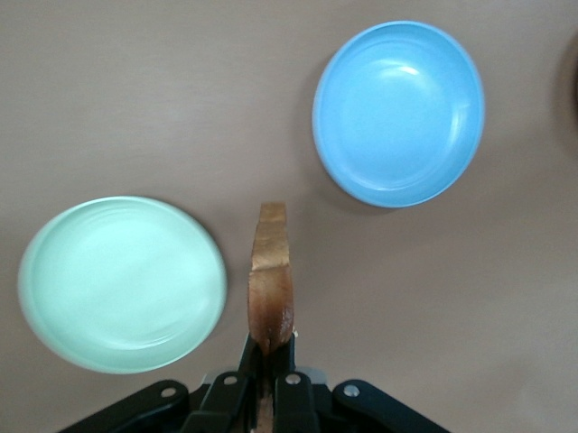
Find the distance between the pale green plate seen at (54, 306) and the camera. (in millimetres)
Estimated at 372 millimetres.
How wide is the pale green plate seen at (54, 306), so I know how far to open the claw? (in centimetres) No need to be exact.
Around 21 centimetres, I'd say.
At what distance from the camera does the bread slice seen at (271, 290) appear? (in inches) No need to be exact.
It's about 5 inches away.
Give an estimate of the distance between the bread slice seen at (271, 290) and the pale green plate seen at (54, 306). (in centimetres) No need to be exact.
35 centimetres or so.
